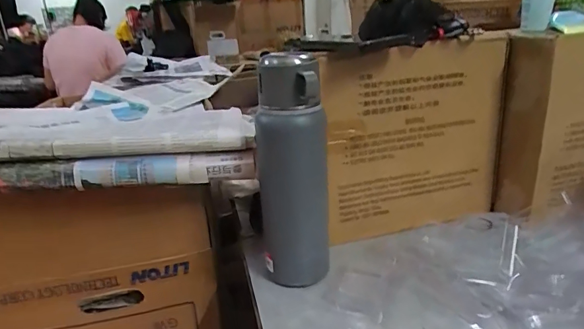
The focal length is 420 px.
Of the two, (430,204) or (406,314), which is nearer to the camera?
(406,314)

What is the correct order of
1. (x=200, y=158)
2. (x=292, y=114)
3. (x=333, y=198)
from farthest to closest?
(x=333, y=198)
(x=200, y=158)
(x=292, y=114)

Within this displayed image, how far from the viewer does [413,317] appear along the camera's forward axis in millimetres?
460

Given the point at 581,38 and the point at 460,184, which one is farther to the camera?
the point at 460,184

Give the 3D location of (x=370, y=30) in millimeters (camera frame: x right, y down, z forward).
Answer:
(103, -176, 558)

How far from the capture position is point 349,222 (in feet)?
1.98

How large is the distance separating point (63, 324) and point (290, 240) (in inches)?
15.07

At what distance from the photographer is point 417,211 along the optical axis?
2.061 feet

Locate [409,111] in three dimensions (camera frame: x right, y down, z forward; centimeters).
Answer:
(15.9, -7.2, 57.5)

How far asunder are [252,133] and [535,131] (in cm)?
38.8

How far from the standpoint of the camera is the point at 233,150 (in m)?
0.53

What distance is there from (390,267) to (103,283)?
0.41 m

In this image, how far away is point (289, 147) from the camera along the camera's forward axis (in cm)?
46.9

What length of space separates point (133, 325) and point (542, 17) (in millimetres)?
749

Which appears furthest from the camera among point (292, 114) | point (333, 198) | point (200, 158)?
point (333, 198)

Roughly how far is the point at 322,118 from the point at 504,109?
12.68 inches

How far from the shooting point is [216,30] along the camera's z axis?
268.7 cm

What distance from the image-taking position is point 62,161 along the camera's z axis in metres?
0.50

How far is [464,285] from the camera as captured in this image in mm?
484

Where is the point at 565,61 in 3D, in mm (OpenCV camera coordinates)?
(350, -131, 541)

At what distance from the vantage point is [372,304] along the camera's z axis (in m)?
0.48

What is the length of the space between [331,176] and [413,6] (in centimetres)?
23.5

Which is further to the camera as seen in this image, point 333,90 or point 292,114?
point 333,90
